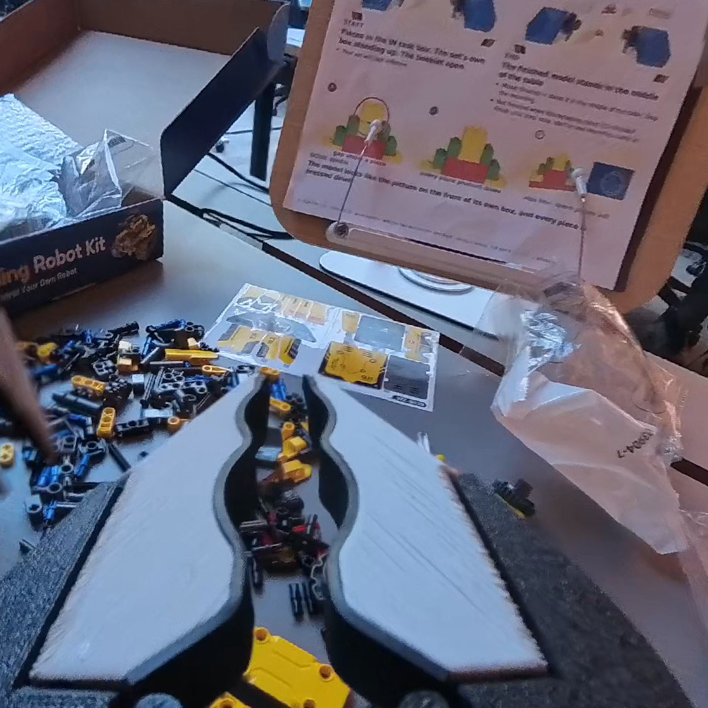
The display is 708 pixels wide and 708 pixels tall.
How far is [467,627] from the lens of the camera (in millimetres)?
67

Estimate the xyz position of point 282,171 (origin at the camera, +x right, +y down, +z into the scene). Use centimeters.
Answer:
(-6.7, -15.5, 47.3)

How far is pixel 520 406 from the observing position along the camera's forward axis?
0.289 meters

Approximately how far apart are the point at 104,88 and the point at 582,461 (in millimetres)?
636

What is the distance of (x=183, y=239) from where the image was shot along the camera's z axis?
0.568 metres

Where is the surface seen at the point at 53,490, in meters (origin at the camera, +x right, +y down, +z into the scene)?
(-0.163, 0.074, 0.250)

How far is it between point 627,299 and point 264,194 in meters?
0.481

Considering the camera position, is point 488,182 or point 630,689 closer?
point 630,689

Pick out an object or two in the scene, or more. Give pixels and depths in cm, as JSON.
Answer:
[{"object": "open cardboard box", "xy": [54, 252], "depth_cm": 38.8}, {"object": "printed sheet", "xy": [333, 344], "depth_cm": 44.5}]

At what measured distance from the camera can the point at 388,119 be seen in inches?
18.42

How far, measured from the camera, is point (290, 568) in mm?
249

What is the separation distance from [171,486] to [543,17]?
49.8cm

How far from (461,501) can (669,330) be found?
2330mm

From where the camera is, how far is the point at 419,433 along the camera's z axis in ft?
1.186

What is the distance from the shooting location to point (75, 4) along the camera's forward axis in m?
0.679

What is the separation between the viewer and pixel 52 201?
0.441 metres
